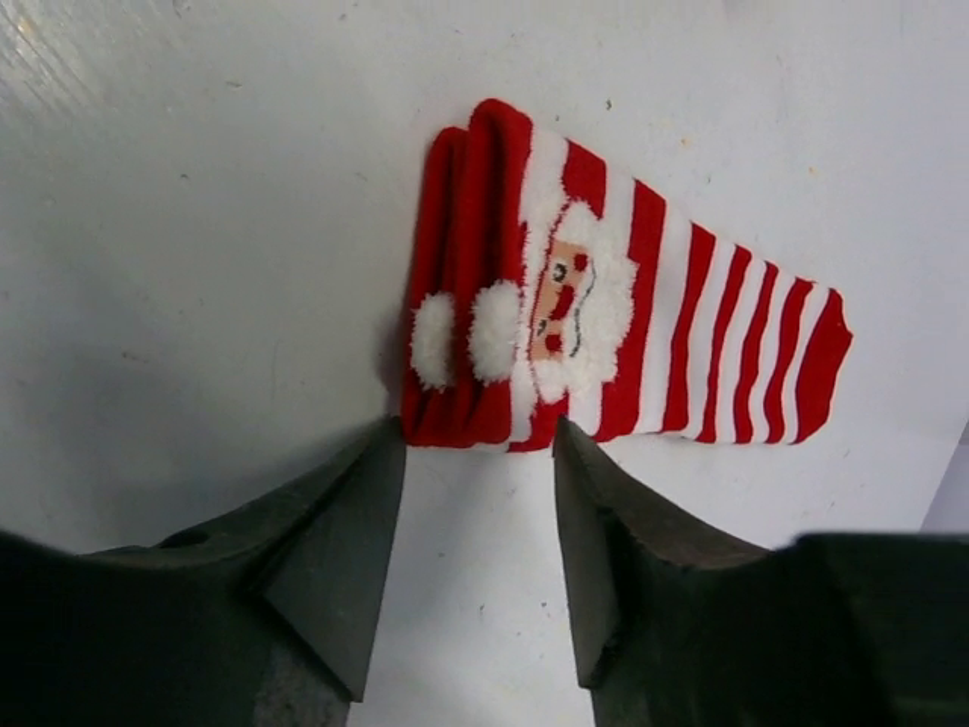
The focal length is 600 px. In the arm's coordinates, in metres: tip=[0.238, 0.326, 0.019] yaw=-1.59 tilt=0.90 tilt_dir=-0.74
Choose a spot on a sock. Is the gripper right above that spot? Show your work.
Sock: at (570, 296)
Where the gripper would land: (475, 434)
Offset right in the image ≈ 0.036 m
Offset up in the image ≈ 0.031 m
Image right, in the arm's axes = (cos(yaw), sin(yaw)) = (cos(-1.59), sin(-1.59)) = (-0.019, -1.000)
Image up, in the arm's axes = (-sin(yaw), cos(yaw)) = (1.000, -0.019)
Move = offset right × image right + offset up × image up = 0.036 × (-0.019, -1.000) + 0.031 × (1.000, -0.019) = (0.030, -0.037) m
Goal = tip + move = (0.238, 0.326) + (0.030, -0.037) = (0.268, 0.289) m
Length of the move = √(0.030² + (-0.037)²) = 0.048 m
Lined up (within 0.02 m)? 0.048 ≥ 0.02, so no
